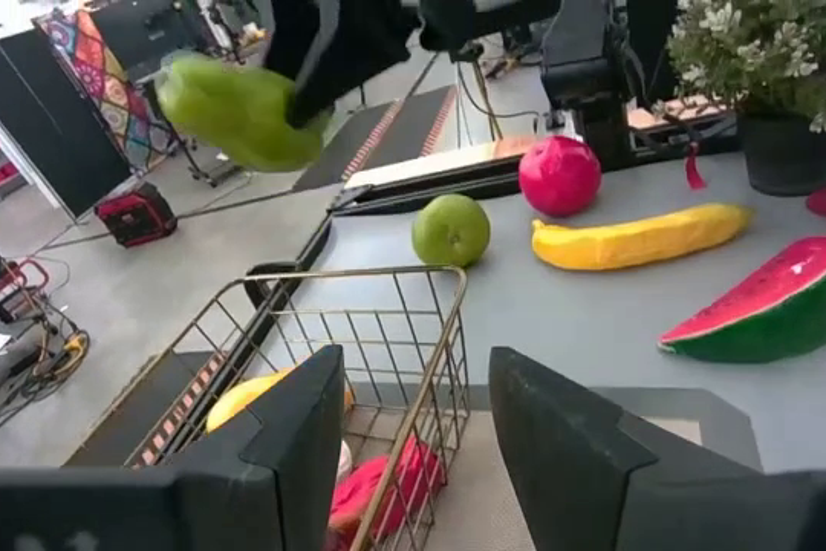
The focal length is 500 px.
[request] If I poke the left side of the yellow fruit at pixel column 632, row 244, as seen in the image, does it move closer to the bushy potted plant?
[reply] Yes.
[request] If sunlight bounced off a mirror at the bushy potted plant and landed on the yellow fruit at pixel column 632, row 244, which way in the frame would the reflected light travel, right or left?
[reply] Left.
